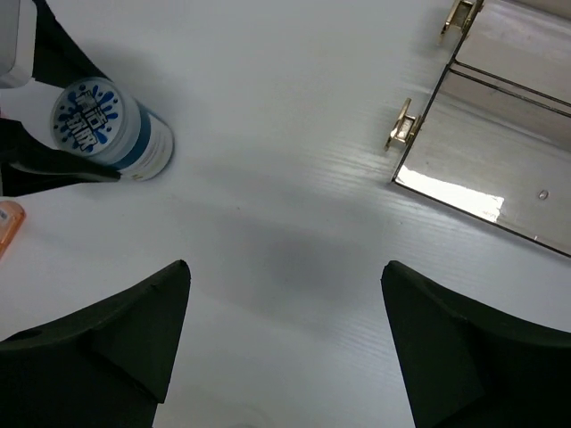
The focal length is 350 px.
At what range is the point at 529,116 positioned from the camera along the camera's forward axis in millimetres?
260

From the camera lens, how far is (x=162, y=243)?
1.079ft

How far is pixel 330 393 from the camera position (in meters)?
0.306

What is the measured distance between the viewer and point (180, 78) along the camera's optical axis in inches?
12.36

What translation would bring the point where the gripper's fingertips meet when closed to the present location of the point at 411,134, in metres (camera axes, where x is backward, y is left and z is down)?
(-0.093, -0.086, -0.080)

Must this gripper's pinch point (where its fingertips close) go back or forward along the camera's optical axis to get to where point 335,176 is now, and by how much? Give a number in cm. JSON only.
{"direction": "forward", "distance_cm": 14.4}

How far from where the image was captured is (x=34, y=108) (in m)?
0.347

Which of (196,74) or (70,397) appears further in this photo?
(196,74)

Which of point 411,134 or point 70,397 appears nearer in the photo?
point 70,397

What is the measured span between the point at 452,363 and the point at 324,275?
0.706ft

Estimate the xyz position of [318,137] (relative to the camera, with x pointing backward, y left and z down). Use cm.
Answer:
(-29.3, -2.3, -6.7)

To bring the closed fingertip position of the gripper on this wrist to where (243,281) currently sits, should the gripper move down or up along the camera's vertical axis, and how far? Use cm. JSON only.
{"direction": "down", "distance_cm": 3.5}

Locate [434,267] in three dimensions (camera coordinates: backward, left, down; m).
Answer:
(-0.282, -0.115, 0.040)

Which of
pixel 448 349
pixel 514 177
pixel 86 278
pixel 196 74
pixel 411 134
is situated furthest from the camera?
pixel 86 278

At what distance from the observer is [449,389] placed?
0.088 m

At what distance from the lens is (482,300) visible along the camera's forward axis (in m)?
0.276

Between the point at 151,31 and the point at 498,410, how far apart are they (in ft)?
1.198

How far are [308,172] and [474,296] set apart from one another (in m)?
0.167

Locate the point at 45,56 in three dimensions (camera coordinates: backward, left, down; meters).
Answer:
(-0.237, 0.169, -0.111)

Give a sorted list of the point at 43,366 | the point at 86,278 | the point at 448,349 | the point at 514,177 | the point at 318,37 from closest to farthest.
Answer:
1. the point at 43,366
2. the point at 448,349
3. the point at 514,177
4. the point at 318,37
5. the point at 86,278

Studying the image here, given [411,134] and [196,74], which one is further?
[196,74]

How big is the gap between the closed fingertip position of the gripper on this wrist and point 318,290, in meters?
0.160

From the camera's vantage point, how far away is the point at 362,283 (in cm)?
29.4

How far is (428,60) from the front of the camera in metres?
0.272

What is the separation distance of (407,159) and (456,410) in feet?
0.732

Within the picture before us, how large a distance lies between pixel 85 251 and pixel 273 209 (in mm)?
199

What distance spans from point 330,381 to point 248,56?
290 millimetres
